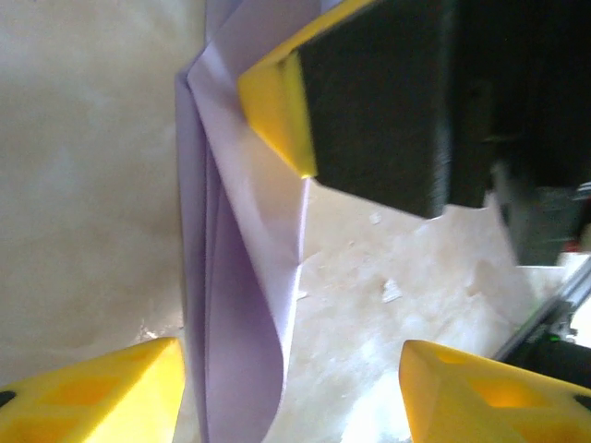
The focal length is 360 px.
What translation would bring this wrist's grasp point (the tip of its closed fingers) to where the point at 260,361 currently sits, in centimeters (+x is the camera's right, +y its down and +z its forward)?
(-1.2, 1.9, 4.6)

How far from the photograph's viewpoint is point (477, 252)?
25.4cm

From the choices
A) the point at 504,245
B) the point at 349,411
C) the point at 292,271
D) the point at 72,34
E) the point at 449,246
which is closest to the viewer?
the point at 72,34

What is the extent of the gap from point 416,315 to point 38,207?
18.9 cm

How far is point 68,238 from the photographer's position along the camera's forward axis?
0.10 meters

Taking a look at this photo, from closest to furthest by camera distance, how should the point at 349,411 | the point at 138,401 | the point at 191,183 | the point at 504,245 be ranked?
the point at 138,401 < the point at 191,183 < the point at 349,411 < the point at 504,245

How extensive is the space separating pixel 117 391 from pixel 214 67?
96mm

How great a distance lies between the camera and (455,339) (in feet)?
0.80

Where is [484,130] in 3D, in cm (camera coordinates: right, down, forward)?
(4.6, -2.2, 8.5)

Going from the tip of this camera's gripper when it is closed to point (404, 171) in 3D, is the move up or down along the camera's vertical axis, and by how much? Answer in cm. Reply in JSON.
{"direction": "up", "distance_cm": 4.7}

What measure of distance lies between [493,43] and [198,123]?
0.08 metres

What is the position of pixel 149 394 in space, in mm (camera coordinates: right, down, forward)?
(-28, 34, 73)

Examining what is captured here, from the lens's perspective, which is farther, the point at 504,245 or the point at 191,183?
the point at 504,245

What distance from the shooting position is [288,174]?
0.460 ft

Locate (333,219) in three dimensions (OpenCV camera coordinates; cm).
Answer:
(1.9, -0.2, 15.8)

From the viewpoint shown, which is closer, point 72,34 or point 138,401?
point 138,401

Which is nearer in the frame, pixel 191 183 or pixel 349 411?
pixel 191 183

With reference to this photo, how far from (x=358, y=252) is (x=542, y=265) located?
0.297 feet

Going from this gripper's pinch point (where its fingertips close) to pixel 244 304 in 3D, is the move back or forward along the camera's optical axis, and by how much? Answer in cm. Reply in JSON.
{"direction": "forward", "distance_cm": 3.9}

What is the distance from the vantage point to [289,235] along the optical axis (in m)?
0.14

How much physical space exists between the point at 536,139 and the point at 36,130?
0.12 meters

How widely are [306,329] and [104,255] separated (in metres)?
0.09

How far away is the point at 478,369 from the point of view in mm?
73

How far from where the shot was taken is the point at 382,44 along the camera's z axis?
0.244 ft

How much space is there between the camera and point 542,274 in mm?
352

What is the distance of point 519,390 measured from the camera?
70 mm

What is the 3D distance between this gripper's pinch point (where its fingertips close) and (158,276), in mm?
49
